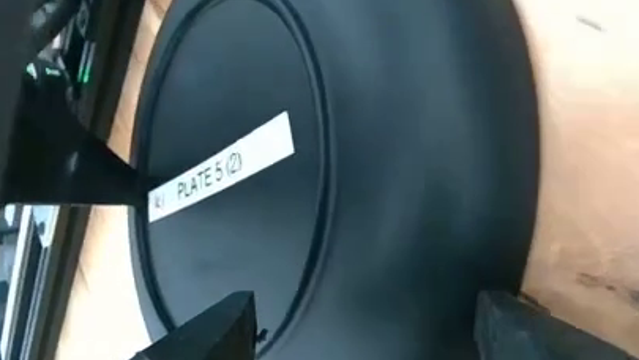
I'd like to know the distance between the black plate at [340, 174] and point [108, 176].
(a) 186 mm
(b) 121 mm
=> (b)
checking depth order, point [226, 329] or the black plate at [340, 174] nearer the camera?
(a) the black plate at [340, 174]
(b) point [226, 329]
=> (b)
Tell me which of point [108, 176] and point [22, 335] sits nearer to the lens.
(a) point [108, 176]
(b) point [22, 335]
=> (a)
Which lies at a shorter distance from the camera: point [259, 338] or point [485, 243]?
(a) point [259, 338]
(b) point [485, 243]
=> (b)
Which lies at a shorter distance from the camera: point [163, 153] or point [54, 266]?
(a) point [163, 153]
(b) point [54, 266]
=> (a)
